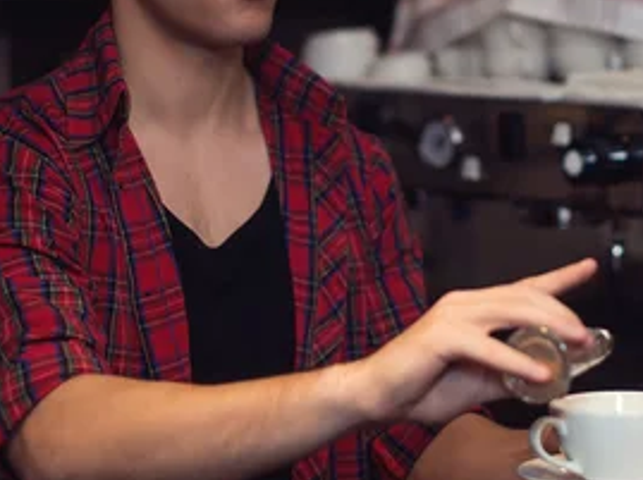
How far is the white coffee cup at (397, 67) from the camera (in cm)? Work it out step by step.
Edge pixels: (370, 69), (432, 69)
Actual size ≈ 10.1 cm
Apparent size = 432 - 370 = 62 px
Focal length ≈ 1900 px
Depth = focal length · actual size / apparent size = 1900 · 10.1 / 62 = 309.5 cm
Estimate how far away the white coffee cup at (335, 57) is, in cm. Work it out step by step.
Edge pixels: (301, 53), (379, 53)
Actual size ≈ 13.0 cm
Apparent size = 379 - 301 = 78 px
Depth = focal length · actual size / apparent size = 1900 · 13.0 / 78 = 316.7 cm
